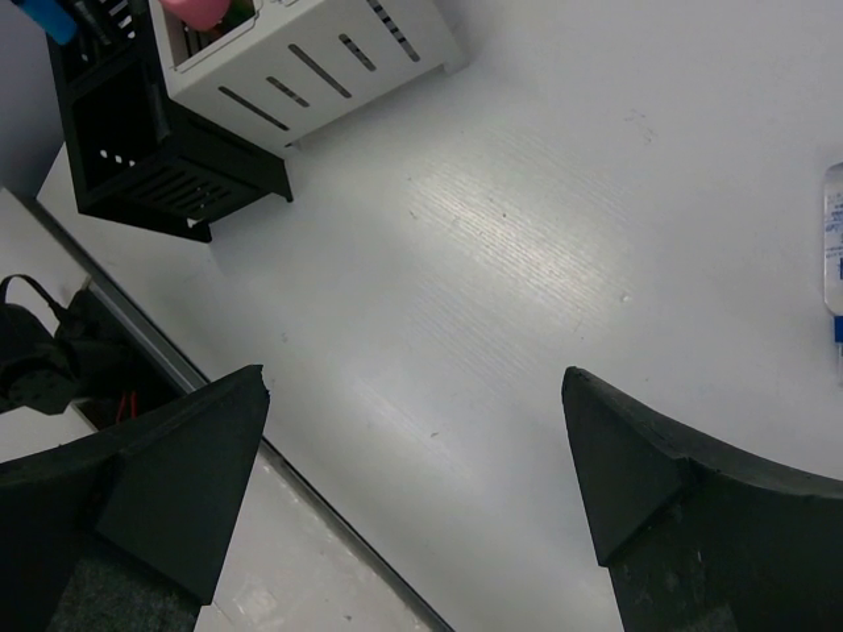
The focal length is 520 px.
Operator: State the distance between the gripper fingertips and the black container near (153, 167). Report lengths in inches. Use a full sentence.
Robot: The distance from the fingertips to the black container is 12.4 inches.
